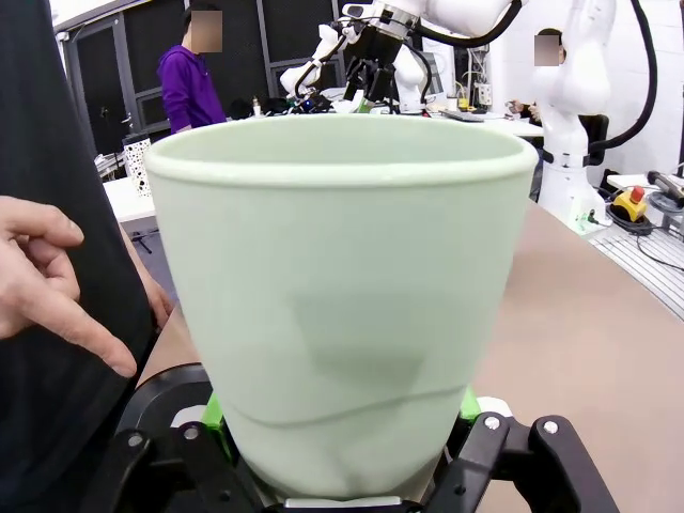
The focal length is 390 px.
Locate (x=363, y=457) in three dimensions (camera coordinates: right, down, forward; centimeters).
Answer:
(0.5, 4.5, 8.2)

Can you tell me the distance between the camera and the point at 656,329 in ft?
1.016

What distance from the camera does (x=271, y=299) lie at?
0.061 meters

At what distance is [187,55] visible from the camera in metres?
1.708

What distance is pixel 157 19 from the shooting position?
3406mm

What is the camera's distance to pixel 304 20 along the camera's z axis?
3694mm

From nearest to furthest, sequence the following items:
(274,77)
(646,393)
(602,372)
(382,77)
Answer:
(646,393), (602,372), (382,77), (274,77)

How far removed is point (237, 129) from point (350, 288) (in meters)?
0.075

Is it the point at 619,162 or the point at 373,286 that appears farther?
the point at 619,162

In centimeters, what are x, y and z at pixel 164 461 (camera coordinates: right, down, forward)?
(-4.8, 5.3, 8.7)

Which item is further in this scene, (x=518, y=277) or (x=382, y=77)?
(x=382, y=77)

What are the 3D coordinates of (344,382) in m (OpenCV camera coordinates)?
(0.001, 0.022, 0.069)

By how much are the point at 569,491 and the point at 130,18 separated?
5062mm

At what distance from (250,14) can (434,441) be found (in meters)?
4.608

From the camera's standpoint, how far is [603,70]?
61.3cm

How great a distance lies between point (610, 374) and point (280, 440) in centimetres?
32.5

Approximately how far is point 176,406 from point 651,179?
1.311 m

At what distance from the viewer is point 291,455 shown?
8.3 cm

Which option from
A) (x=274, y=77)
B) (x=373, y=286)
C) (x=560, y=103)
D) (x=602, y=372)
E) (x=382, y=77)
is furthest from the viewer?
(x=274, y=77)

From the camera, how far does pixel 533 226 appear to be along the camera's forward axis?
1.865ft

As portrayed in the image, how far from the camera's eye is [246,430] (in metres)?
0.086

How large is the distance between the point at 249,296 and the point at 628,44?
11.196 ft

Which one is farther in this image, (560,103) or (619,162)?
(619,162)
